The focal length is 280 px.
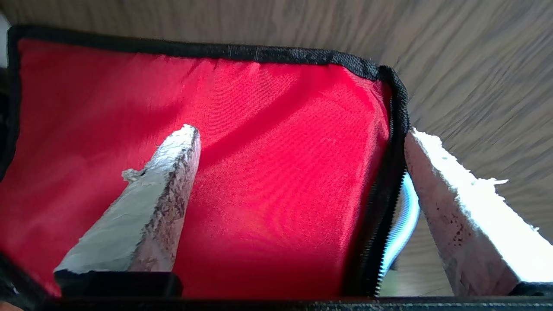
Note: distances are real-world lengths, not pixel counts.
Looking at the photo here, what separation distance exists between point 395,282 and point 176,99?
1.077ft

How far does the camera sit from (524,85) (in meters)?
0.15

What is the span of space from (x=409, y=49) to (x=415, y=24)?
0.045ft

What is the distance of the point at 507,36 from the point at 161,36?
22.0 centimetres

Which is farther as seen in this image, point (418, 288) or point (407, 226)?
point (418, 288)

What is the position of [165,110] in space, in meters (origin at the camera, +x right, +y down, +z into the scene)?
(-0.068, -0.029, 0.169)

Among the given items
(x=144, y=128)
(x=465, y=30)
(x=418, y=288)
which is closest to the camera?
(x=465, y=30)

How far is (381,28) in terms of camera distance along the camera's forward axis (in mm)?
156

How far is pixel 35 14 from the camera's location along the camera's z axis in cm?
23.1

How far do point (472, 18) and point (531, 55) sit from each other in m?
0.04

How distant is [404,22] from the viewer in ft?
0.49

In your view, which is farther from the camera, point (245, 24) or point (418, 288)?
point (418, 288)

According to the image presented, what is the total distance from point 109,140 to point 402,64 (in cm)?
19.2

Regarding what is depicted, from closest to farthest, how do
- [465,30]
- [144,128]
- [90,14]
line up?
[465,30] → [144,128] → [90,14]

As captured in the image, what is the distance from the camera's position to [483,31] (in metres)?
0.14

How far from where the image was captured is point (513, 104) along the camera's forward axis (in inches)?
6.20

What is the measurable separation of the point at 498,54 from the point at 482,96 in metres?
0.03

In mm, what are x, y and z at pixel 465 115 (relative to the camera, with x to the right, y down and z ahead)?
(116, -26, 171)

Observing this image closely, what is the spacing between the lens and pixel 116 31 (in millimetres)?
221

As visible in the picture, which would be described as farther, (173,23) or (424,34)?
(173,23)

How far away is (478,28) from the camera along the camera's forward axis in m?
0.14

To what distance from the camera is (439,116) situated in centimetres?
17.8

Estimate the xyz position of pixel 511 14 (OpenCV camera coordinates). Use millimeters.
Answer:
(111, -68, 132)
